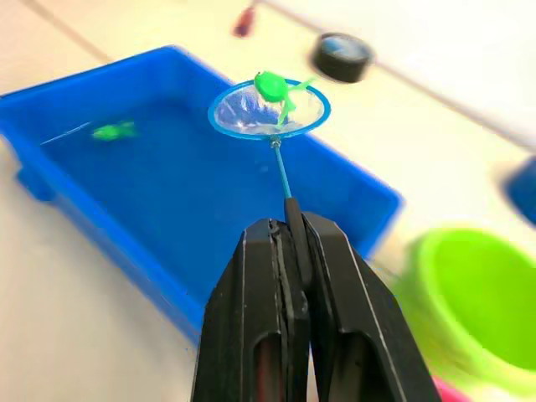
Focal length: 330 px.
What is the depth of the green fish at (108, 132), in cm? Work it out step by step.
True size ≈ 3.8 cm
Endpoints: (92, 136), (133, 128)
Size in pixels = sqrt((133 - 92)^2 + (136 - 128)^2) = 42 px
Distance = focal length * true size / size in pixels = 330 * 3.8 / 42 = 29.9 cm
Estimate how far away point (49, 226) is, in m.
0.262
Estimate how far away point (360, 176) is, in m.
0.279
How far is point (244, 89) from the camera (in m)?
0.227
